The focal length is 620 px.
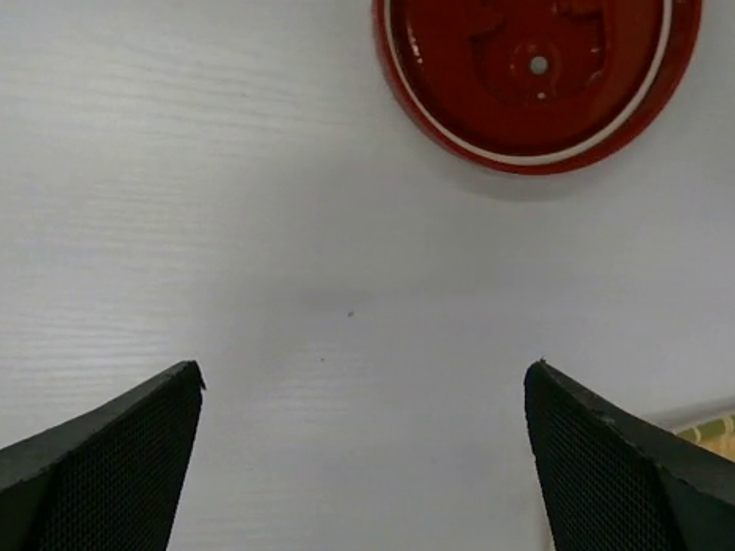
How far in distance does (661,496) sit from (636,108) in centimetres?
18.2

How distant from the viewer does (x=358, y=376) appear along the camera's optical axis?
0.807 feet

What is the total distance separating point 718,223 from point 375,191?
0.14m

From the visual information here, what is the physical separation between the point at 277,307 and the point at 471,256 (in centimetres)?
7.8

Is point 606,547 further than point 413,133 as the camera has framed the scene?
No

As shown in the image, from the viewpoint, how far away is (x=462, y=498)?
0.26 m

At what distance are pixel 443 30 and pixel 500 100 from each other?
32 millimetres

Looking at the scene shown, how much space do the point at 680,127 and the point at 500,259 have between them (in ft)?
0.29

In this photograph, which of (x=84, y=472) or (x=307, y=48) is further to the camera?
(x=307, y=48)

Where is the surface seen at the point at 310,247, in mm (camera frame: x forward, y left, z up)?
(234, 21, 11)

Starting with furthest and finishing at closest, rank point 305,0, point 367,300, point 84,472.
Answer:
point 367,300 → point 305,0 → point 84,472

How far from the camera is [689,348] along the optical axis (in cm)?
26.2

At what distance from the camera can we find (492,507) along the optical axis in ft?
0.87

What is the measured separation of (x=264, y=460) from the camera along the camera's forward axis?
0.25 meters

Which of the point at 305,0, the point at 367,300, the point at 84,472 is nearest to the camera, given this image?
the point at 84,472

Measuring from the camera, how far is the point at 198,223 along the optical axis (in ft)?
0.74

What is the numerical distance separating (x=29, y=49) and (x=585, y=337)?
23.3 cm

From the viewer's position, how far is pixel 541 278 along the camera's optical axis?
248mm

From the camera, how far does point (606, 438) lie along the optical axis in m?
0.10

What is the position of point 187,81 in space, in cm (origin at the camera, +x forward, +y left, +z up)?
(21.8, 6.3, 6.8)

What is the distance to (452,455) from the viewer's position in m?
0.26

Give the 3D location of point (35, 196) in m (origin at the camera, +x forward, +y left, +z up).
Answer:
(0.218, 0.117, 0.028)

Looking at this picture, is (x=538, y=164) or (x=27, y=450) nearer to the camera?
(x=27, y=450)
